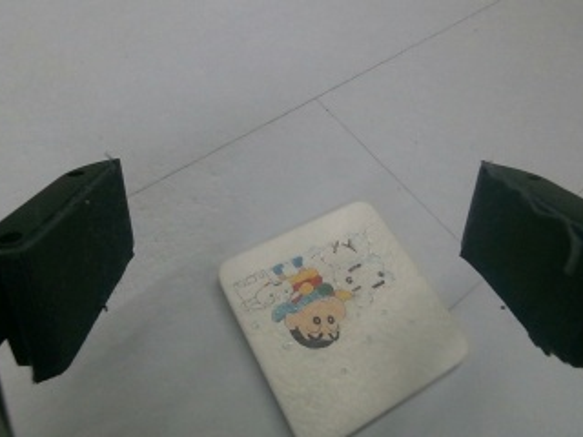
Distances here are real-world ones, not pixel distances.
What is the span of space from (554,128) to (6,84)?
22.6cm

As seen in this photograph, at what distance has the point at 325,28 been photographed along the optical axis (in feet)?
0.614

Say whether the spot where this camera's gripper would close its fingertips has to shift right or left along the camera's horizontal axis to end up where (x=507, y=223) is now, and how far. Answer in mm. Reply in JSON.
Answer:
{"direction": "right", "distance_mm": 43}

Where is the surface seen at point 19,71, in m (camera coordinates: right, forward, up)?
(-0.112, 0.156, 0.060)

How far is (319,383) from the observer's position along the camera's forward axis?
0.360 feet

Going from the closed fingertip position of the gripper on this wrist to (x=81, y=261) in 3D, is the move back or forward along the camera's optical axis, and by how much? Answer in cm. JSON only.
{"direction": "back", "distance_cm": 3.5}

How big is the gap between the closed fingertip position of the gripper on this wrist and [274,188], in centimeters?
3.6

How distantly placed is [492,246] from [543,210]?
0.050ft

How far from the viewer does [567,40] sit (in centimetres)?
19.8

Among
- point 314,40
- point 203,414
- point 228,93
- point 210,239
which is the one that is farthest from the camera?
point 314,40

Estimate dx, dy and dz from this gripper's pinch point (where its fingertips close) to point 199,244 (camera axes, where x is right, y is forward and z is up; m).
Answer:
(-0.030, 0.022, -0.013)

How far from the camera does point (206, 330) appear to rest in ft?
0.386

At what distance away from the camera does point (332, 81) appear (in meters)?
0.171

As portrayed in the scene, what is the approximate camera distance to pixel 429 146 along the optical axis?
160 mm

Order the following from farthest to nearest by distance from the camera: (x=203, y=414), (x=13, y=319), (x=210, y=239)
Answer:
(x=210, y=239)
(x=203, y=414)
(x=13, y=319)

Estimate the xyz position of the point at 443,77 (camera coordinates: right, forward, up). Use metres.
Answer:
(0.067, 0.179, 0.063)

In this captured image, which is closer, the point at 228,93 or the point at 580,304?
the point at 580,304

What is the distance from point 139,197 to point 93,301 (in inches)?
2.49

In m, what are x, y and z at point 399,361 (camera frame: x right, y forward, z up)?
(0.031, 0.116, -0.041)

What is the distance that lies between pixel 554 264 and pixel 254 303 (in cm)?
7.7

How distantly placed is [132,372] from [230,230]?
5.2cm

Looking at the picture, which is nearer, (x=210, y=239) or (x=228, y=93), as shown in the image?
(x=210, y=239)

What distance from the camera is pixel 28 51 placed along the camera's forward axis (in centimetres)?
16.1

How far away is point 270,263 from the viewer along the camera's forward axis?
125 mm

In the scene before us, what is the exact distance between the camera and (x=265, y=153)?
0.149 meters

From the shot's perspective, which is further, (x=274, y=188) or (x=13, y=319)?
(x=274, y=188)
